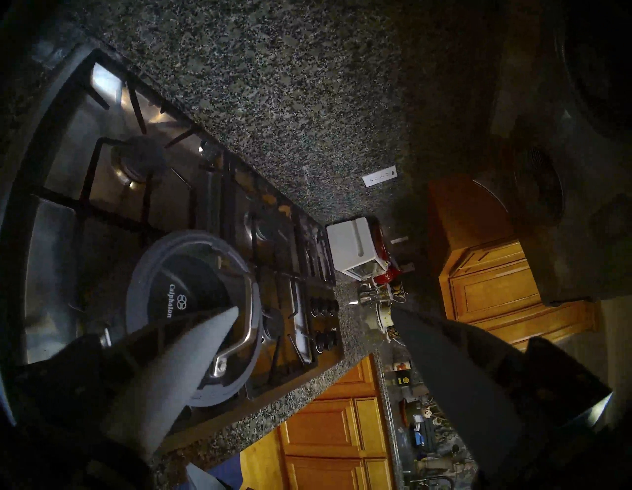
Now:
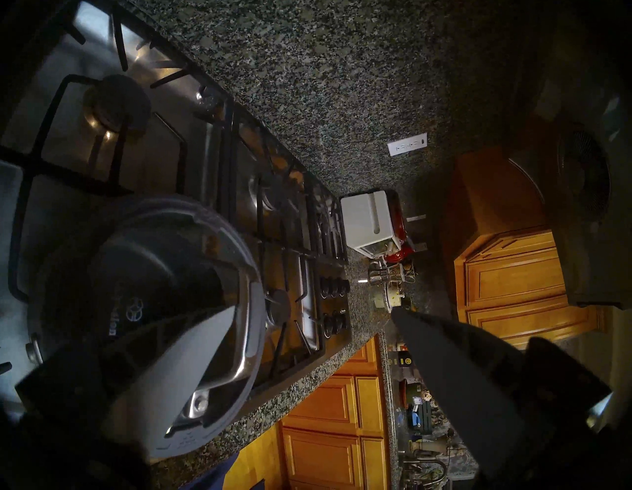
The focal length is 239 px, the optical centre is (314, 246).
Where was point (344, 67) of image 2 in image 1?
[318, 119]
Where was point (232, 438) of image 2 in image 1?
[237, 435]
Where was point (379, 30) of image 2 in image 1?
[344, 87]
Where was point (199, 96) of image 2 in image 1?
[200, 149]
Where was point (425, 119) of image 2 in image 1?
[392, 154]
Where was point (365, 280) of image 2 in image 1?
[355, 301]
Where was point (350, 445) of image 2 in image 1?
[354, 468]
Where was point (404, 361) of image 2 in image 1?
[402, 380]
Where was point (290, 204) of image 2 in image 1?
[280, 234]
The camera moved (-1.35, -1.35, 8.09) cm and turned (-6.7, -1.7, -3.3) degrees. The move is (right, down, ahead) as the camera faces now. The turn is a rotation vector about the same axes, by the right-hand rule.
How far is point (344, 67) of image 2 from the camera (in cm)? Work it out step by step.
Same point in image 1: (318, 119)
Lens distortion: too large to triangulate
Estimated depth ≈ 41.4 cm
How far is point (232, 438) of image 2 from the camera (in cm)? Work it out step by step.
Same point in image 1: (237, 435)
Lens distortion: too large to triangulate
Estimated depth ≈ 28.8 cm
